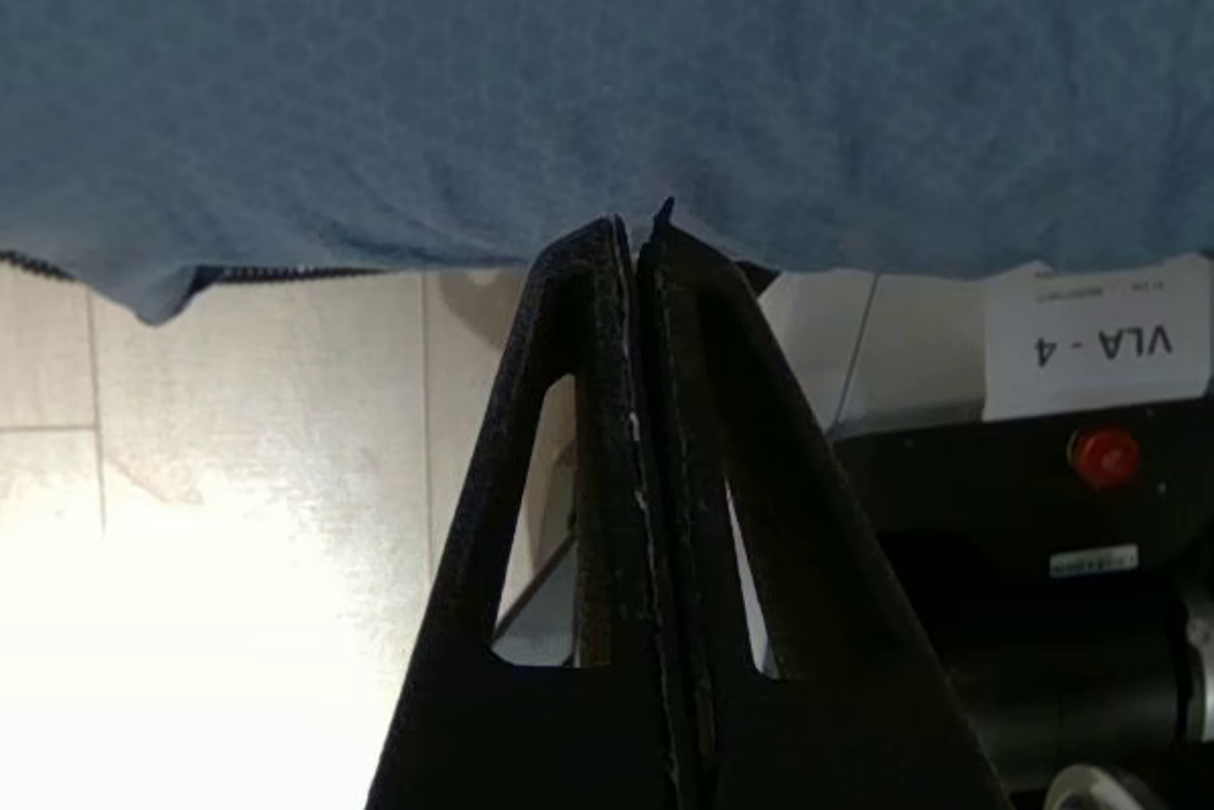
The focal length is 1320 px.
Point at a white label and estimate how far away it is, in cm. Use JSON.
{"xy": [1095, 338], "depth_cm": 56.7}
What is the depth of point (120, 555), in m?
0.826
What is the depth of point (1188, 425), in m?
0.577
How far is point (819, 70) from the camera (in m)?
0.246
